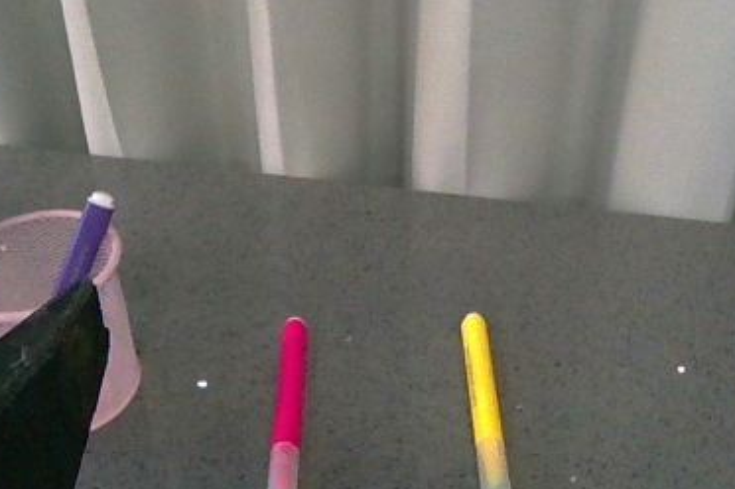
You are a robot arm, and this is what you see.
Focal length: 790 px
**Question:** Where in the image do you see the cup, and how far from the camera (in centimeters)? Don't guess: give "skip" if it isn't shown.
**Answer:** (123, 363), 44.8 cm

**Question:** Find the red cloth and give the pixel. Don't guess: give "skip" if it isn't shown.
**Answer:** skip

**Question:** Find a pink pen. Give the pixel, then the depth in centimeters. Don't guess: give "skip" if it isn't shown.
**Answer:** (290, 407), 44.2 cm

